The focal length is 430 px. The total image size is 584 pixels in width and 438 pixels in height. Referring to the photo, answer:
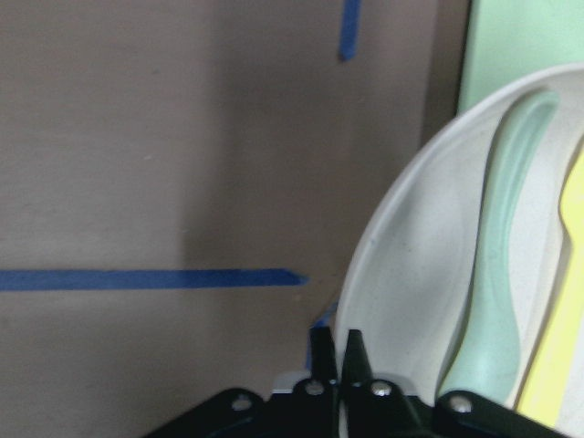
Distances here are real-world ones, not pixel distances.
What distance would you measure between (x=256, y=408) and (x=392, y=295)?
9.4 cm

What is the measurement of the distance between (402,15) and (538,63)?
4.04 inches

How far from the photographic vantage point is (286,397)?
106 mm

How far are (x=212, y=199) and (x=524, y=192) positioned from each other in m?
0.149

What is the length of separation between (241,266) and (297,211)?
4.4cm

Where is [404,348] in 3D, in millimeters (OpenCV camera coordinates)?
(45, 56, 184)

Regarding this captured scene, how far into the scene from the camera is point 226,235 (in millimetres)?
230

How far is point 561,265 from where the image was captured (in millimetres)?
200

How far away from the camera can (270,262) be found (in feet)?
0.784

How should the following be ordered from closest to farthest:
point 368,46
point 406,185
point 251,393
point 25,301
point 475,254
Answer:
point 251,393 → point 406,185 → point 475,254 → point 25,301 → point 368,46

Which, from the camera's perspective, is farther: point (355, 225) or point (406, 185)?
point (355, 225)

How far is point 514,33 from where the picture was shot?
0.268m

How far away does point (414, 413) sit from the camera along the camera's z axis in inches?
3.91

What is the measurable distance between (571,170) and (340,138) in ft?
0.373

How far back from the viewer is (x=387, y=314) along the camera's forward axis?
0.588ft

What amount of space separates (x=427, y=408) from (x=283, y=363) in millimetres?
156

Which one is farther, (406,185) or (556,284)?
(556,284)

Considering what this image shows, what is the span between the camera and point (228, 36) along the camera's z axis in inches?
8.54

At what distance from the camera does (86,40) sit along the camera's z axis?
19.8cm

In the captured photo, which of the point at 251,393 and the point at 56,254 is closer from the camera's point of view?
the point at 251,393

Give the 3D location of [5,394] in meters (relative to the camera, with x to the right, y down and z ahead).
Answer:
(-0.144, 0.086, 0.207)

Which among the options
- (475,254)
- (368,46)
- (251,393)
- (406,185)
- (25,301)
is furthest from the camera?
(368,46)

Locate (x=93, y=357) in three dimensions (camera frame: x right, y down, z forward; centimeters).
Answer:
(-10.5, 7.1, 21.7)
